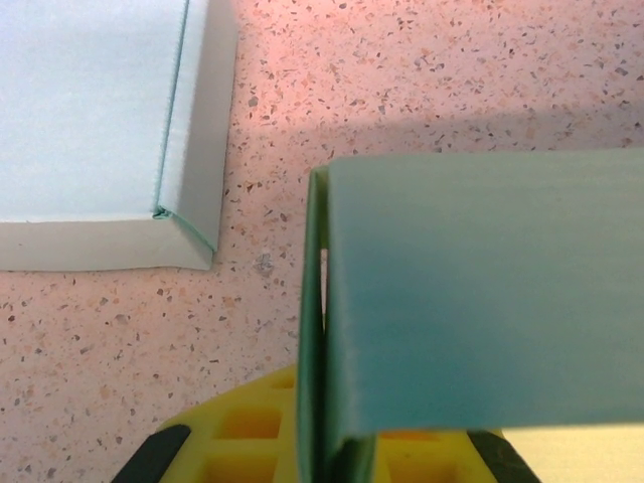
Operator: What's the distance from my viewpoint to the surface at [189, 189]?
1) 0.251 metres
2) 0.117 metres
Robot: 2
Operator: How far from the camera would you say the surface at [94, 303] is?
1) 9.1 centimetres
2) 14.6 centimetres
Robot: 2
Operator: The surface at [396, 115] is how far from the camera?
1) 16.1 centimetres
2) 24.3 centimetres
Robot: 1
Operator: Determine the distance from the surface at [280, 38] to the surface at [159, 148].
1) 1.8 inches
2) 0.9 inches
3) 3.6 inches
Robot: 3
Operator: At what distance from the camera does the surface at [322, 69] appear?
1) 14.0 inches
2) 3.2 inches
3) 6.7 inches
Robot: 3
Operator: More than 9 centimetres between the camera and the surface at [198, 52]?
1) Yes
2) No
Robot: 1
